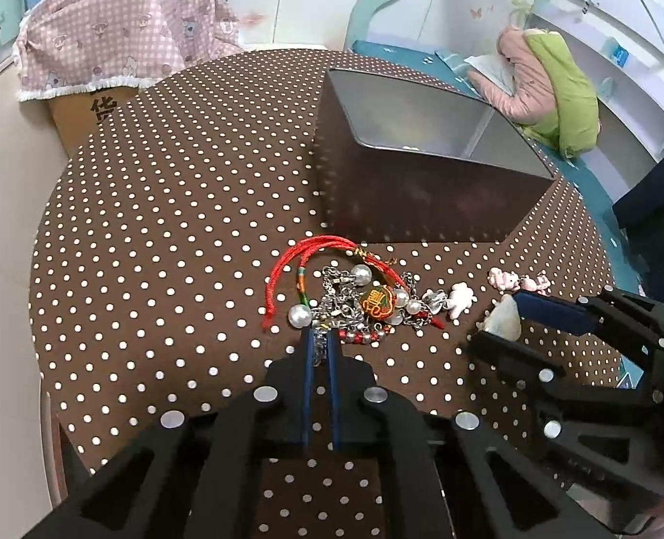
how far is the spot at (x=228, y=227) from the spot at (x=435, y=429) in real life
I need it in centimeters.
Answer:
About 14.6 centimeters.
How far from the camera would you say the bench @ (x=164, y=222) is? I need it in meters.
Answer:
The camera is 0.158 meters from the bench @ (x=164, y=222).
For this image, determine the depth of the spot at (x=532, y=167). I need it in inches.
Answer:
Roughly 6.5 inches from the viewpoint.
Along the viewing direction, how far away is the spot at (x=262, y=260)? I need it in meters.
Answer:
About 0.157 meters.
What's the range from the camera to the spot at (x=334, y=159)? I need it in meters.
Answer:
The depth is 0.152 meters.
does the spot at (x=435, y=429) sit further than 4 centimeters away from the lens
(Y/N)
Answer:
Y
